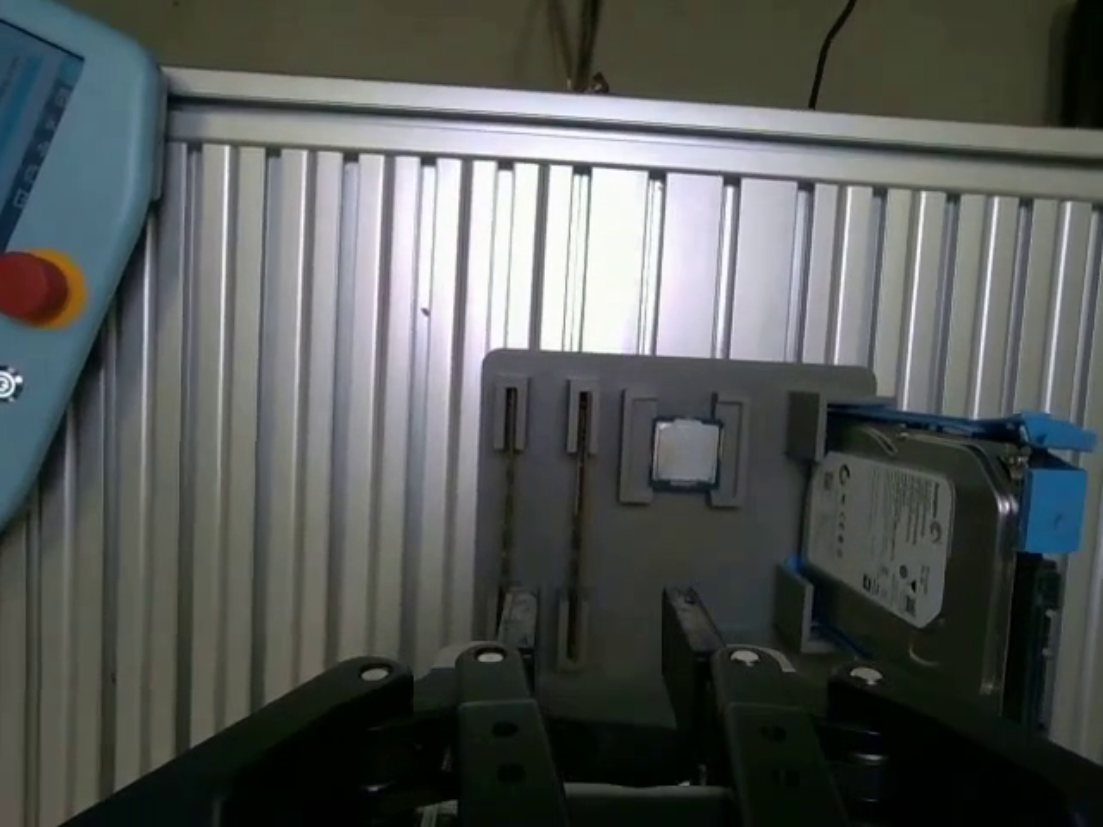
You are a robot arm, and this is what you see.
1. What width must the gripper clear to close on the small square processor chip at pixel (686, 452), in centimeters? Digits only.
3.2
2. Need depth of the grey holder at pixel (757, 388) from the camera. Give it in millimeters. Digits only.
353
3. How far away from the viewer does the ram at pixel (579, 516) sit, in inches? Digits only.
13.9
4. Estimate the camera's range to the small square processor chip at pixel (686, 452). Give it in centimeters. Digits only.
34.4
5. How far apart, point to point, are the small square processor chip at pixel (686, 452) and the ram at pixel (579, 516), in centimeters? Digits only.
6.4
